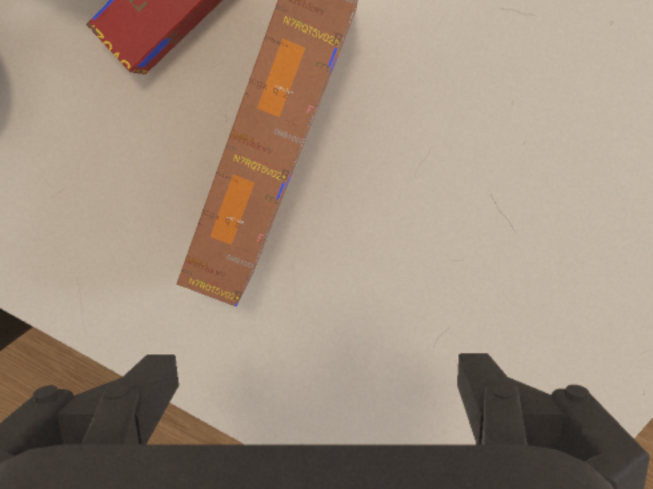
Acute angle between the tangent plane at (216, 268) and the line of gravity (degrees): 90
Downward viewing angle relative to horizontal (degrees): 75
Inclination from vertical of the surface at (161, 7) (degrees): 90
